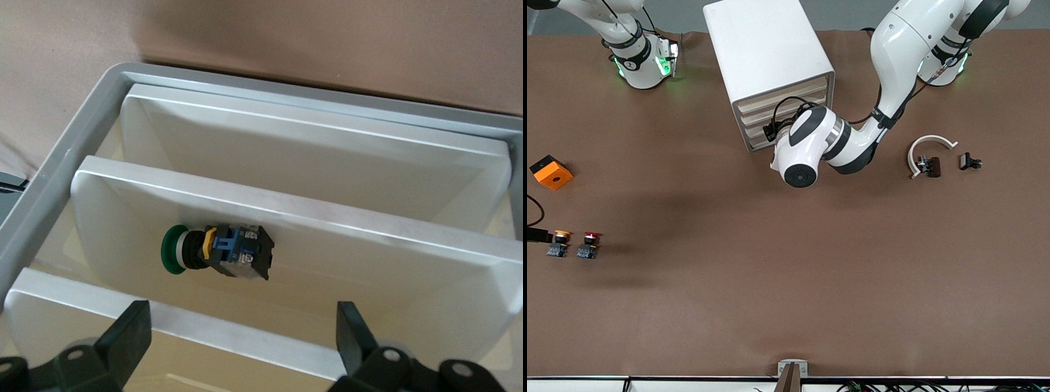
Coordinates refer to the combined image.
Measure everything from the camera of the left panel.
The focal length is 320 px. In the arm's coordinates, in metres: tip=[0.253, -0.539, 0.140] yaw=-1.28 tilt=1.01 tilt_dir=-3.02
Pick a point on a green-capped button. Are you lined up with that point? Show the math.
Green-capped button: pixel (219, 249)
Spot straight below the gripper: (271, 220)
Offset right in the picture: about -0.033 m
Offset up in the picture: about -0.032 m
Picture right, in the arm's axes = (cos(yaw), sin(yaw)) = (cos(-1.28), sin(-1.28)) = (0.287, -0.958)
Picture up, in the arm's axes = (-sin(yaw), cos(yaw)) = (0.958, 0.287)
Move = offset right * picture right + offset up * picture up = -0.033 * (0.287, -0.958) + (-0.032) * (0.958, 0.287) = (-0.040, 0.022) m
Goal = tip + move = (0.253, -0.539) + (-0.040, 0.022) = (0.213, -0.517) m
Distance to move = sqrt((-0.040)^2 + 0.022^2) = 0.046 m
Lined up (within 0.02 m)? 0.046 >= 0.02, so no
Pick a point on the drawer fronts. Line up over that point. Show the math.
Drawer fronts: pixel (326, 237)
Spot straight below the gripper: (271, 220)
Offset right in the picture: about 0.034 m
Offset up in the picture: about -0.001 m
Picture right, in the arm's axes = (cos(yaw), sin(yaw)) = (cos(-1.28), sin(-1.28)) = (0.287, -0.958)
Picture up, in the arm's axes = (-sin(yaw), cos(yaw)) = (0.958, 0.287)
Move = offset right * picture right + offset up * picture up = 0.034 * (0.287, -0.958) + (-0.001) * (0.958, 0.287) = (0.009, -0.033) m
Goal = tip + move = (0.253, -0.539) + (0.009, -0.033) = (0.262, -0.572) m
Distance to move = sqrt(0.009^2 + (-0.033)^2) = 0.034 m
Already lined up (within 0.02 m)? 0.034 >= 0.02, so no
